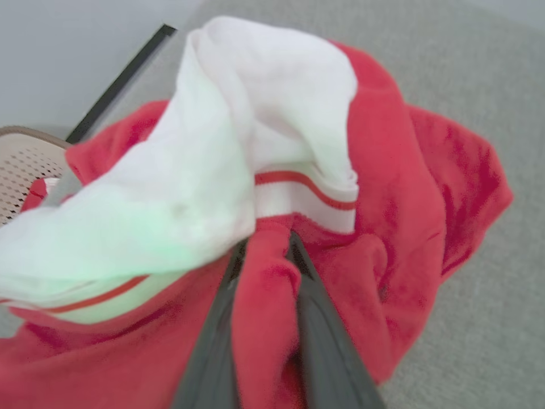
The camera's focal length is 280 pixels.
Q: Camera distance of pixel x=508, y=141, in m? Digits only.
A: 0.158
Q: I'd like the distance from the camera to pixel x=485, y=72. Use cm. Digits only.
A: 17.6
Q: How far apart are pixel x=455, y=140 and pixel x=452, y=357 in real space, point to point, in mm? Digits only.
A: 102
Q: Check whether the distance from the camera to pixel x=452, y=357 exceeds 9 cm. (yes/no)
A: yes
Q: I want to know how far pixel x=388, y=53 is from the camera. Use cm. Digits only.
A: 18.9
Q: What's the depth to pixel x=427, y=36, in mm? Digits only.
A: 191
